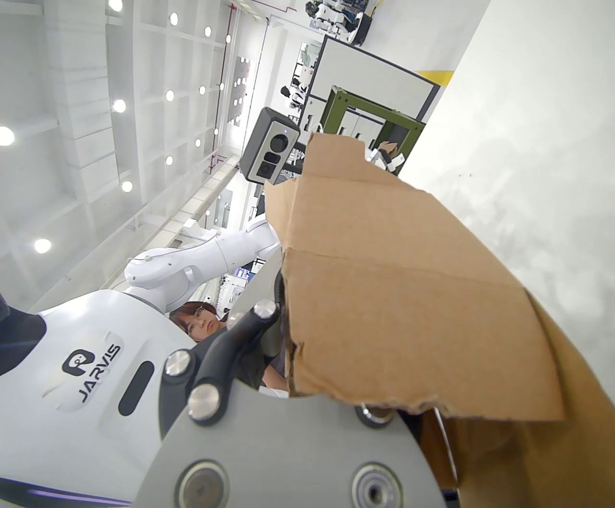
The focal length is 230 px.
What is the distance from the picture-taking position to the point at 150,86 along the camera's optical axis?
477.2 centimetres

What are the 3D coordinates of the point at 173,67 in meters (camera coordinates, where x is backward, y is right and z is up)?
(-5.123, -2.997, 4.176)

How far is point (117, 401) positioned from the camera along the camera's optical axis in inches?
10.44

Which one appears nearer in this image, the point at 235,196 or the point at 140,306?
the point at 140,306

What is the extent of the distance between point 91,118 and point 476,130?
591.6 cm

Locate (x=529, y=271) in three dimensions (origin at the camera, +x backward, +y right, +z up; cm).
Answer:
(-23.1, 25.4, -3.1)

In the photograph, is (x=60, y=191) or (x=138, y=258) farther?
(x=60, y=191)

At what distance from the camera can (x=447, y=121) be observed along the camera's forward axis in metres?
0.423

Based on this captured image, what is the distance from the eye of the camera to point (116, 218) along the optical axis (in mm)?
5003

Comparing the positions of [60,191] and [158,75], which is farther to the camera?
[158,75]

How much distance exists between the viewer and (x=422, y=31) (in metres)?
1.809

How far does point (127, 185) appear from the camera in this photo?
16.616ft

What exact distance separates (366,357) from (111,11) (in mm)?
6355

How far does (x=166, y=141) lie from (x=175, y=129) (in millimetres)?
484

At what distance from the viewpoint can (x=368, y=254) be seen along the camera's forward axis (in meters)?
0.075

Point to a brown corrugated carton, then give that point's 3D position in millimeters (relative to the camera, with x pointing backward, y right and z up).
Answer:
(399,289), at (-66, 29, -13)

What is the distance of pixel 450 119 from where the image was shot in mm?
417

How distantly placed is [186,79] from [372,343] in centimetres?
769.3
